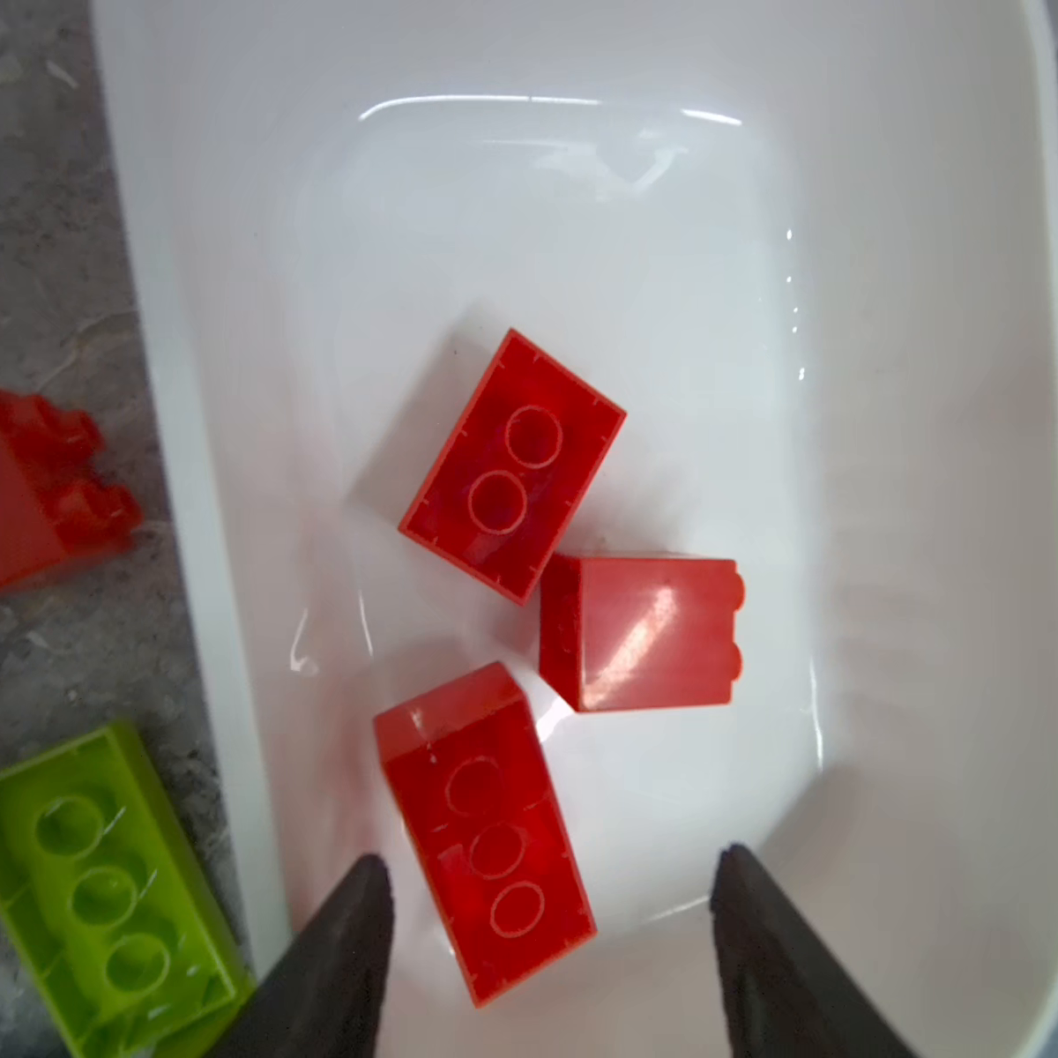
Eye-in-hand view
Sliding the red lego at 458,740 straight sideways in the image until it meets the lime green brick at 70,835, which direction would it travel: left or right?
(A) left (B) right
A
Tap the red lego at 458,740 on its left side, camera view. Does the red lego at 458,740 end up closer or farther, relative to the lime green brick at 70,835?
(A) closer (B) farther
B
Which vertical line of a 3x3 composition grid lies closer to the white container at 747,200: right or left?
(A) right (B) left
A
